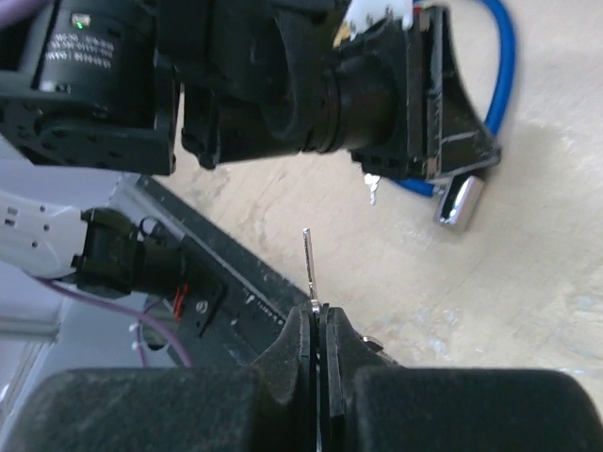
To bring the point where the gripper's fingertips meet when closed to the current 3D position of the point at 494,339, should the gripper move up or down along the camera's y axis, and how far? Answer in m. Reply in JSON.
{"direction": "down", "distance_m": 0.051}

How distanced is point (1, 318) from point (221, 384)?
81.4cm

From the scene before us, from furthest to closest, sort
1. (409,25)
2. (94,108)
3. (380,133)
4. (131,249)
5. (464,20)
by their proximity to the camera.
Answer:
(131,249) → (464,20) → (380,133) → (409,25) → (94,108)

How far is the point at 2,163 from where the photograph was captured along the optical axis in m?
0.626

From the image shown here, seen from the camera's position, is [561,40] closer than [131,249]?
Yes

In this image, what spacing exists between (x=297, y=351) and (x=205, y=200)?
1.584 ft

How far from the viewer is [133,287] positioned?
477mm

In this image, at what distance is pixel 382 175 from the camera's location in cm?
26.9

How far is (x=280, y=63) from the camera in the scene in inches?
6.44

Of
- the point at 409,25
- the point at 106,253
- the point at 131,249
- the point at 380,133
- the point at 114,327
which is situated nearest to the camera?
the point at 409,25

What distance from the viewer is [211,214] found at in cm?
53.6

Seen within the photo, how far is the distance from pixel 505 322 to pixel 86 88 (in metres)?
0.279

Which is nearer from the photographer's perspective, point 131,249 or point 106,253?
point 106,253

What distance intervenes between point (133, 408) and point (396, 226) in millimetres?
333

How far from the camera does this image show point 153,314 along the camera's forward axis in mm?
549

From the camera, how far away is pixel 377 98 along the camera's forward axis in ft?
0.738

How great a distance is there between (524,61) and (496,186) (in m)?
0.104

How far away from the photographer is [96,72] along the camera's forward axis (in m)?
0.171

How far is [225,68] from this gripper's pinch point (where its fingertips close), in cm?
10.1

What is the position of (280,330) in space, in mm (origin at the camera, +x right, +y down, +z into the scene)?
(-20, 103, 404)

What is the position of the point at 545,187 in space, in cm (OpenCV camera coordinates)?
(17.3, -2.7, 27.8)

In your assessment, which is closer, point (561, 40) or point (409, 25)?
point (409, 25)

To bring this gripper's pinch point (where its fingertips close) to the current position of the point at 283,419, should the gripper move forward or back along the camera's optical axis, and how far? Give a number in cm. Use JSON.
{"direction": "back", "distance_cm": 10.2}

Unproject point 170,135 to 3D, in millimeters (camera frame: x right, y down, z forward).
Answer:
(-59, -41, 188)

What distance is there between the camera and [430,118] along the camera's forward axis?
0.235m

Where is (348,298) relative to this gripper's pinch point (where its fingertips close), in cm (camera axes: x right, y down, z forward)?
(3.5, 3.7, 21.8)

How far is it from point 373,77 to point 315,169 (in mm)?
212
